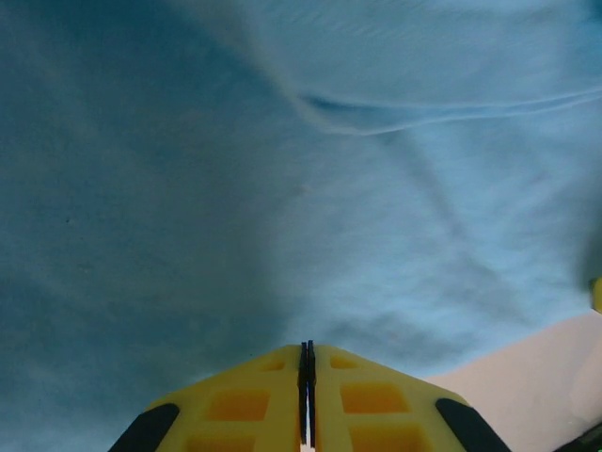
Prompt: Find which of pixel (556,364) and pixel (157,231) lies farther from the camera.
Response: That would be pixel (556,364).

Prompt: What depth would a depth sensor at the camera report for pixel (100,213)? Use mm.
Response: Pixel (100,213) sits about 83 mm away.

Prompt: What is the distance between the camera and pixel (472,131)? Use mm.
Response: About 123 mm.

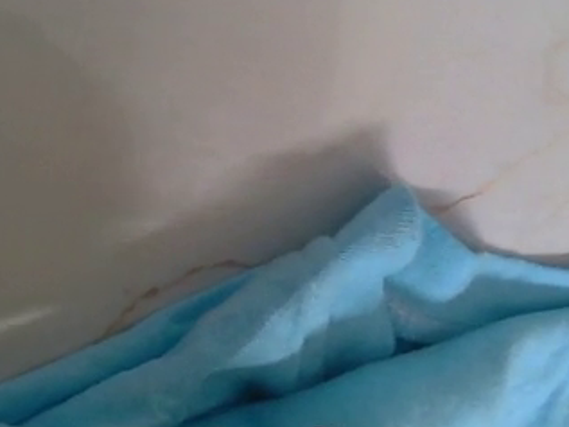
Prompt: What depth would a depth sensor at the camera report for pixel (216,316)? Use mm.
Response: Pixel (216,316) sits about 107 mm away.

Prompt: What is the distance between the camera and pixel (35,300)? Use mm.
Response: About 97 mm.

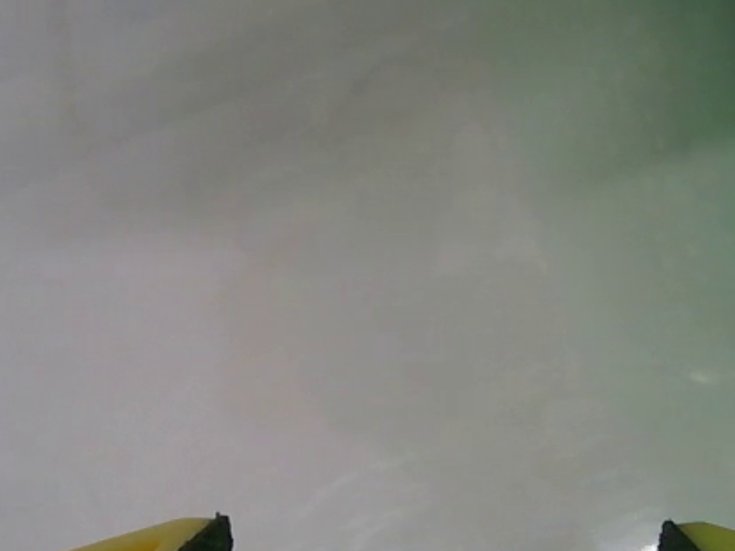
Prompt: What depth would a depth sensor at the camera report for pixel (426,426)? Use mm.
Response: Pixel (426,426) sits about 145 mm away.

Prompt: What is the distance between the camera and pixel (479,98)? Use mm.
Response: About 134 mm.

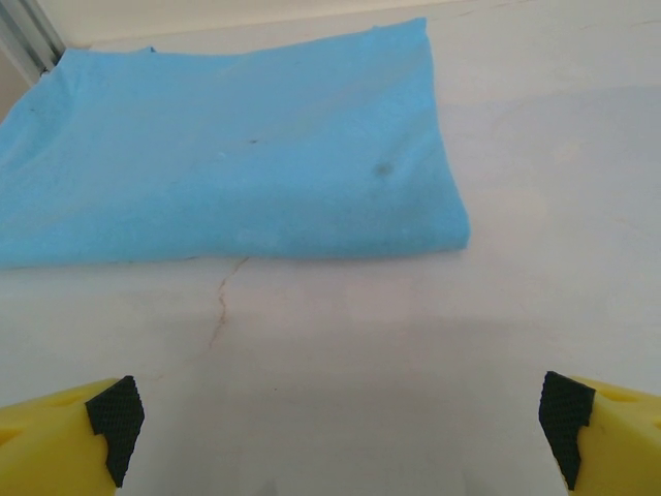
Prompt: What depth would a depth sensor at the camera report for pixel (310,171)? Use mm.
Response: Pixel (310,171) sits about 222 mm away.

Prompt: What is the distance between the camera and pixel (392,409)? Use mm.
Response: About 148 mm.

